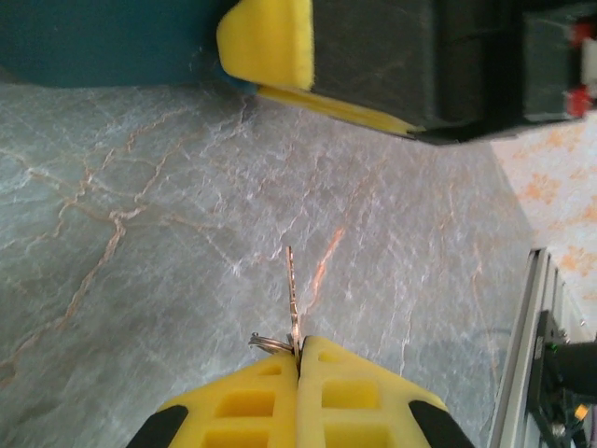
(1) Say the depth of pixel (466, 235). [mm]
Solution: approx. 389 mm
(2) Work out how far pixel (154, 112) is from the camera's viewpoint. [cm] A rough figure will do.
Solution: approx. 16 cm
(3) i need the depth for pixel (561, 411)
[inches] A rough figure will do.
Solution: approx. 14 in
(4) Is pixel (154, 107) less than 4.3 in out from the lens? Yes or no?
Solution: no
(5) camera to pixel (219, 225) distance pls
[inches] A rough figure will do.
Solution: approx. 6 in
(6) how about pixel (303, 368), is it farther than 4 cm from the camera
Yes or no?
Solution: yes
